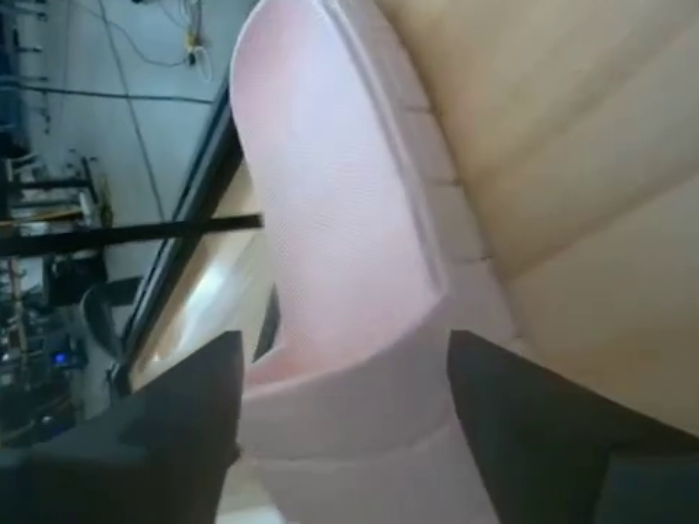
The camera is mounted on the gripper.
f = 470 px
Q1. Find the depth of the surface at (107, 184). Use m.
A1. I'd say 4.027 m.

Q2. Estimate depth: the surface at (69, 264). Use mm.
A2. 4464 mm.

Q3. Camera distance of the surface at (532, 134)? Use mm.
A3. It's about 132 mm away.

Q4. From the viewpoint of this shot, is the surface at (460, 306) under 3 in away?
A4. Nope

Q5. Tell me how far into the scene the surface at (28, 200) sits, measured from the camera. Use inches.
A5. Looks like 158.0 in.

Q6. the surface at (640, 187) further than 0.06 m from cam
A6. Yep

